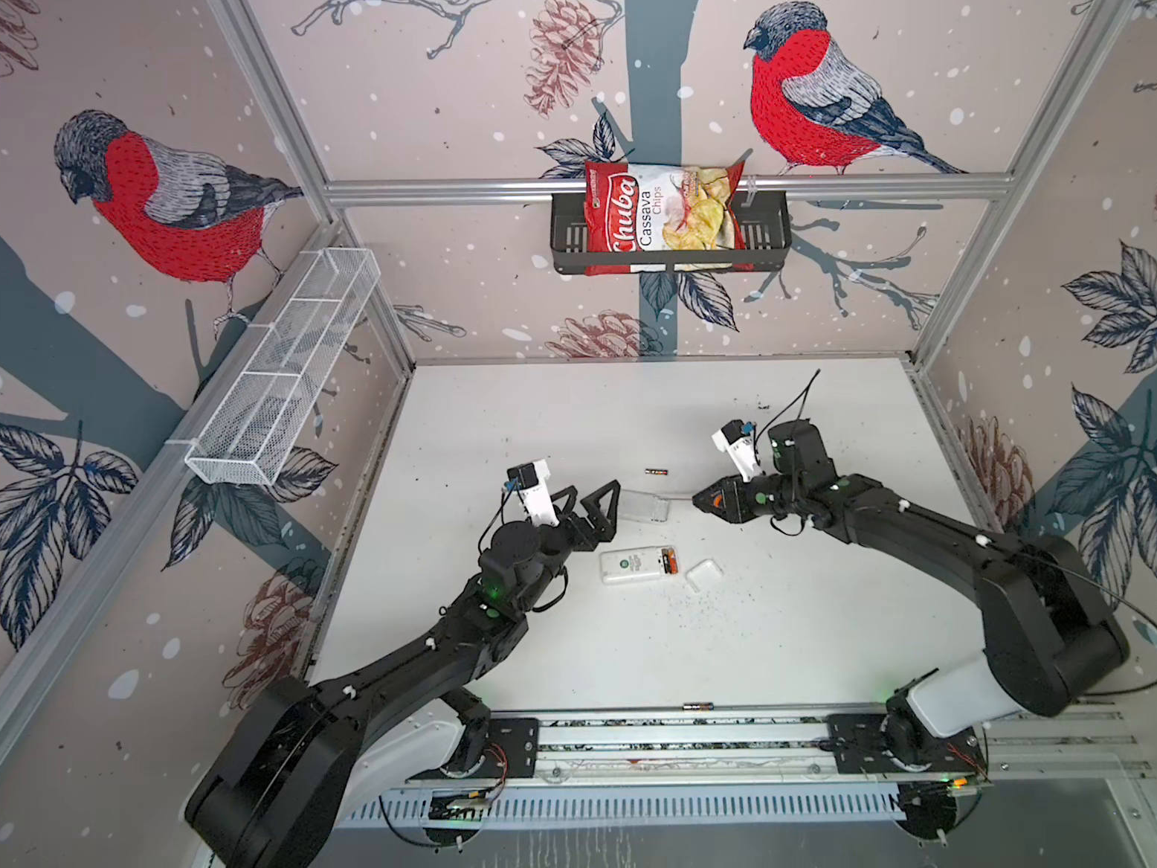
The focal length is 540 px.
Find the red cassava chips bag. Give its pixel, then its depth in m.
(629, 207), 0.884 m
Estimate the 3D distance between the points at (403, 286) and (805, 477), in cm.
89.3
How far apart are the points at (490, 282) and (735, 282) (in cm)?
51.7
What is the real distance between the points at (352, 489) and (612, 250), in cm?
69.9
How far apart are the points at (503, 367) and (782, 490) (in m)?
0.739
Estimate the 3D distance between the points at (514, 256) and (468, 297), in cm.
14.4
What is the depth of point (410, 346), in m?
1.249
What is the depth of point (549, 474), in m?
0.733
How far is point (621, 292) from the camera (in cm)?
114.9
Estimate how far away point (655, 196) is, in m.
0.880
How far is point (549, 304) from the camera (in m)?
1.182
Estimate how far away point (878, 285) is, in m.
1.143
